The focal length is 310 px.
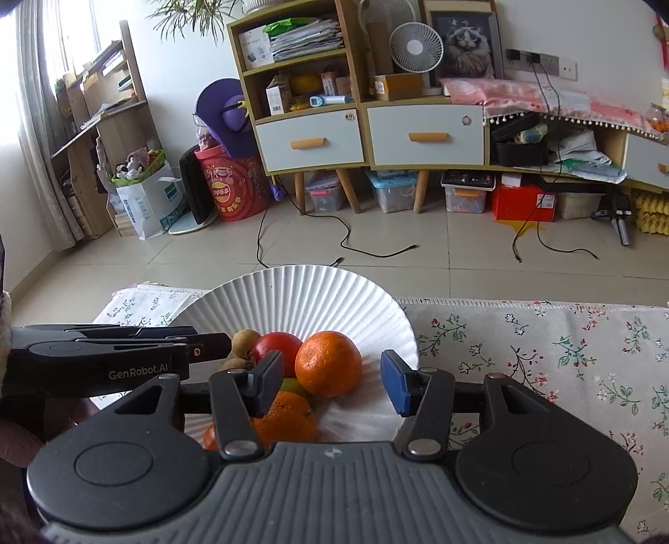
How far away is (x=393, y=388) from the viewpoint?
0.345ft

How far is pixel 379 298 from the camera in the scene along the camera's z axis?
22.0 cm

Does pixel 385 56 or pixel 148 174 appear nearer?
pixel 385 56

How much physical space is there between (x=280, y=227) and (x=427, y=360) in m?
0.99

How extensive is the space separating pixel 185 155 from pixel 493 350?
1289 mm

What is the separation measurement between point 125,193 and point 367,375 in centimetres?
152.3

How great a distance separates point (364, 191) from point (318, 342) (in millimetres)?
1024

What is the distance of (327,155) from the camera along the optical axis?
37.97 inches

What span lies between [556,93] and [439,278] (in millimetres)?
722

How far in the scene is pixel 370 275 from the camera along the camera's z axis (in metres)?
0.84

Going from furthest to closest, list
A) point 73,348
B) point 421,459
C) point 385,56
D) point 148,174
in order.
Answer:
point 148,174 → point 385,56 → point 73,348 → point 421,459

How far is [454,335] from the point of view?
22.8 centimetres

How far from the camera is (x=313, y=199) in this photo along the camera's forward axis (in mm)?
1137

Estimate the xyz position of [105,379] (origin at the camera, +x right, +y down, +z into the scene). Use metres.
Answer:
(-0.094, 0.039, 0.099)

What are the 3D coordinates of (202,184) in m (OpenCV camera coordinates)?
(-0.556, -0.431, 1.215)

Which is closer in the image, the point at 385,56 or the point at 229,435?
the point at 229,435

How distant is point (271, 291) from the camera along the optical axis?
267 millimetres

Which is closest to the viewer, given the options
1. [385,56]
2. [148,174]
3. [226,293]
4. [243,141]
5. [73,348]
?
[73,348]

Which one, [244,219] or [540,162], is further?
[244,219]

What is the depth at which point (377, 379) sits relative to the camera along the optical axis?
0.593 ft

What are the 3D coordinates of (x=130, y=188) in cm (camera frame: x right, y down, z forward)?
(-94.9, -44.9, 119.3)

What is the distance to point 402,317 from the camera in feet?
0.65

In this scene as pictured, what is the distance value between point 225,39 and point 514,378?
140.2cm
